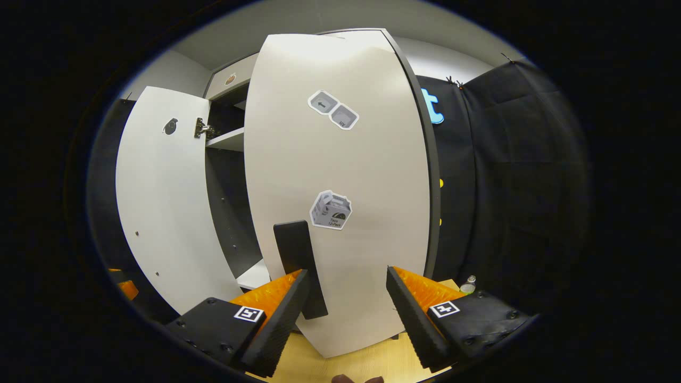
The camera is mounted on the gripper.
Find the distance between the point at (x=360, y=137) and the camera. 0.241 m
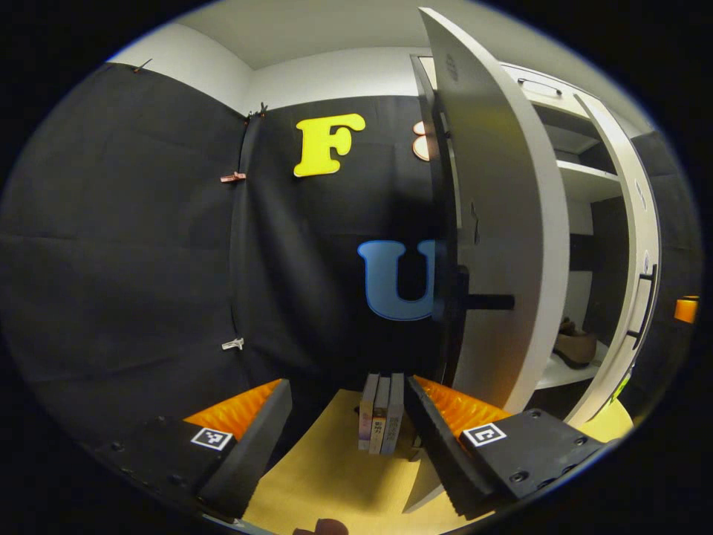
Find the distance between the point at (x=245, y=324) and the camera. 0.827 m
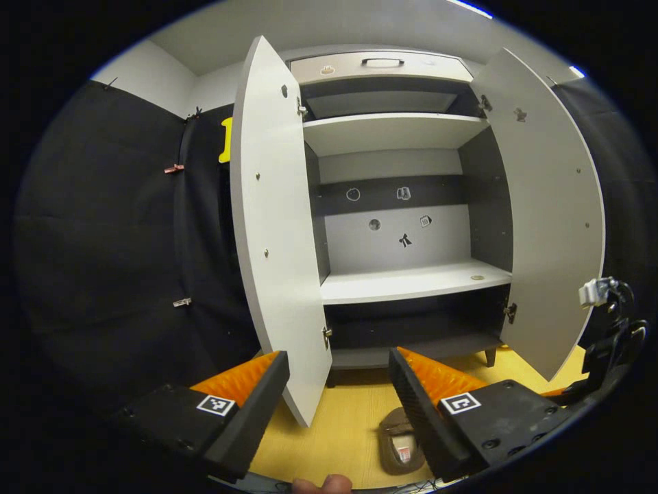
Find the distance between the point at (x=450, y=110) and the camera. 0.550 m
